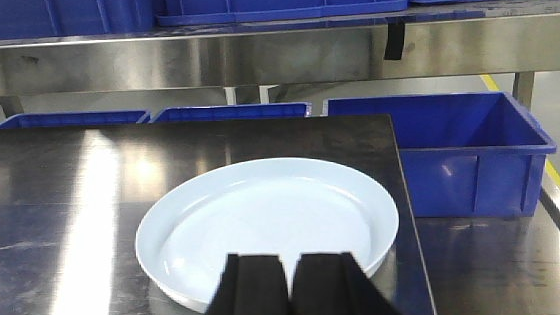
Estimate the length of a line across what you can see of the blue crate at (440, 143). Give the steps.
Physical size ~ 29.5 cm
Edge pixels: (440, 95), (440, 216)
Size in the image = 216 - 95 = 121 px
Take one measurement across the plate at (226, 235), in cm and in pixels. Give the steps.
Physical size ~ 18.2 cm
Edge pixels: (137, 255), (392, 200)
Size in the image = sqrt((392 - 137)**2 + (255 - 200)**2) = 261 px
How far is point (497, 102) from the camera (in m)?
1.203
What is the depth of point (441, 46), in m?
0.521
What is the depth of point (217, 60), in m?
0.554
